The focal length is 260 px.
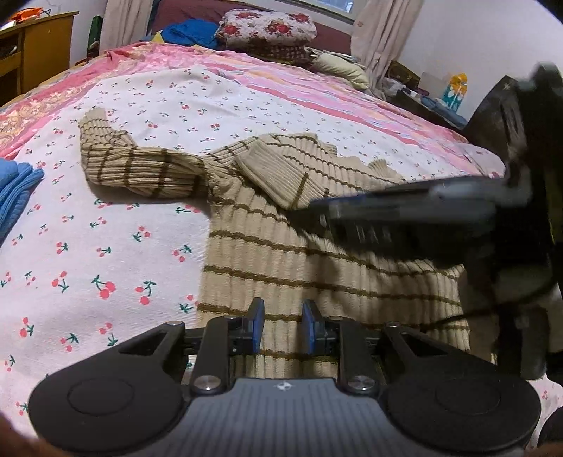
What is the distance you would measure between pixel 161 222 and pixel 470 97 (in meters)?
2.184

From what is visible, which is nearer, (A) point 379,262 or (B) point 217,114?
(A) point 379,262

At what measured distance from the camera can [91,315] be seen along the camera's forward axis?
0.424 ft

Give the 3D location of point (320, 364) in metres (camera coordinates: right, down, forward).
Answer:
(0.023, 0.078, 0.154)

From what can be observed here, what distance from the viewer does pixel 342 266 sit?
0.203 metres

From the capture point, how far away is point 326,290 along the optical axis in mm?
189

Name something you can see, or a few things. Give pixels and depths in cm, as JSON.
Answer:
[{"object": "cherry-print bed sheet", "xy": [105, 264], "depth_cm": 15.0}, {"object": "beige ribbed sweater", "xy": [316, 266], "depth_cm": 19.7}]

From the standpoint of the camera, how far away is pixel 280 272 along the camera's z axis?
18.8 cm

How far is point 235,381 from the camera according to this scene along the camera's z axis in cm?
6.1

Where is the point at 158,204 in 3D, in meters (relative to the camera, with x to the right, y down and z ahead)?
(-0.102, -0.032, 0.194)

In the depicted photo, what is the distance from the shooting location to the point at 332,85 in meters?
0.854

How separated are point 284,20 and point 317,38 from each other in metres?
0.507

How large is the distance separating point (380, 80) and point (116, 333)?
2.372 metres

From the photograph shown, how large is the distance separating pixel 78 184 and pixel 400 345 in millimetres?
278

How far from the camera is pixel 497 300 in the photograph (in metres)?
0.100

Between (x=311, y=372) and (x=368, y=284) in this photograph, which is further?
(x=368, y=284)

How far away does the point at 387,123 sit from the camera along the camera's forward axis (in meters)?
0.713

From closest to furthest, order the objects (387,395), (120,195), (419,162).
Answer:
(387,395)
(120,195)
(419,162)
